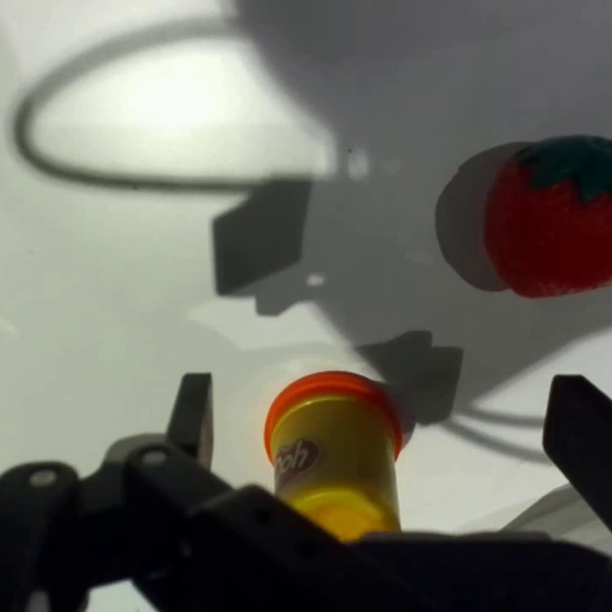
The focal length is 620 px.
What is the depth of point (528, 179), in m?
0.17
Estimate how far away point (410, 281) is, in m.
0.21
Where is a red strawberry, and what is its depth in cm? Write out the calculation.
Location: (577, 211)
Edges: (562, 136), (587, 290)
Span in the image = √((587 - 562)² + (290 - 136)²) = 156 px
Physical span ≈ 4.2 cm
Depth = focal length × physical span / span in the image = 620 × 4.2 / 156 = 16.7 cm
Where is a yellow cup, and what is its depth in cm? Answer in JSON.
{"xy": [331, 422], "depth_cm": 21.2}
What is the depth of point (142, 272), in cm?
21.6
